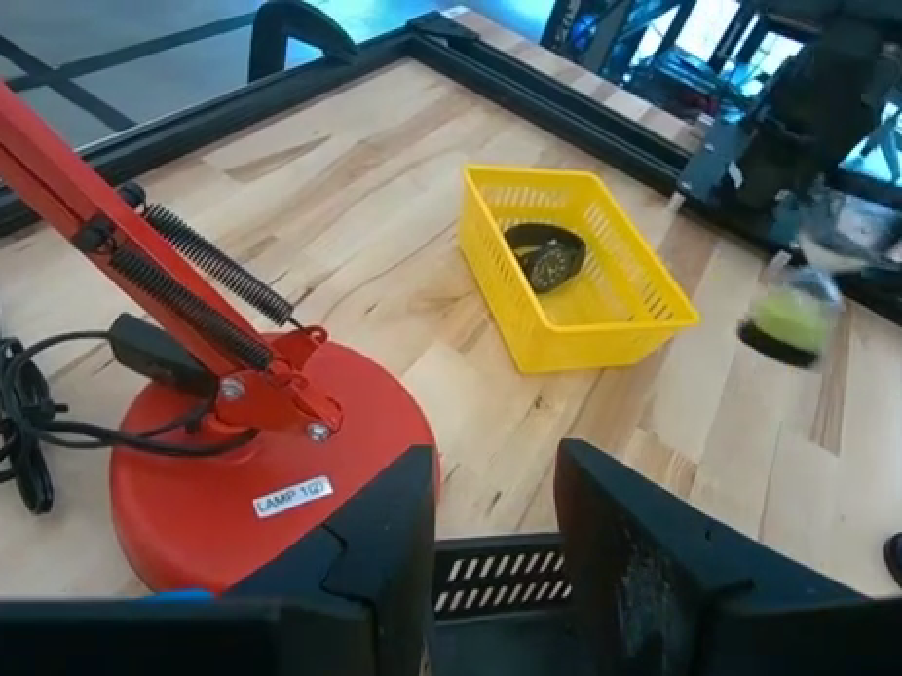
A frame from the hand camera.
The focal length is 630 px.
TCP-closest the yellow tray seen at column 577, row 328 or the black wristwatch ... yellow tray
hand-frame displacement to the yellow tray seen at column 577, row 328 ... right 6.3 cm, then down 5.0 cm, then forward 24.1 cm
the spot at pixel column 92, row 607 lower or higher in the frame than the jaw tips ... lower
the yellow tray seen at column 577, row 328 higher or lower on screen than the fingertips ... higher
